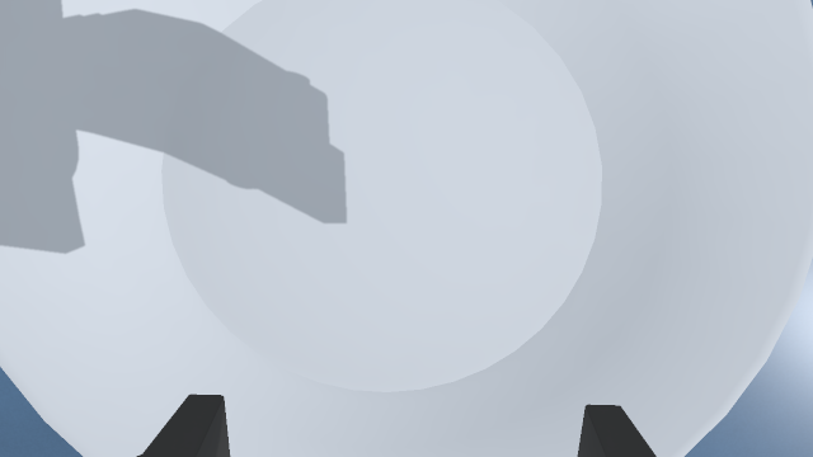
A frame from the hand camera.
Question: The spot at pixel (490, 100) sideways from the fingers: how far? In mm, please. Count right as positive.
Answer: 20

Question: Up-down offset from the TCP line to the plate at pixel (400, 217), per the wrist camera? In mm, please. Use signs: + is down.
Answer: -22

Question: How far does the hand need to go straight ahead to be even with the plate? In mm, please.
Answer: 58

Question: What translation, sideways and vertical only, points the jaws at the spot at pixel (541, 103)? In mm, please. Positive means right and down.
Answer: [32, -50]

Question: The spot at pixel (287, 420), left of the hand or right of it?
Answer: left

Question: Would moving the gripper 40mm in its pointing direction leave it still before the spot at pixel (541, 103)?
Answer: Yes

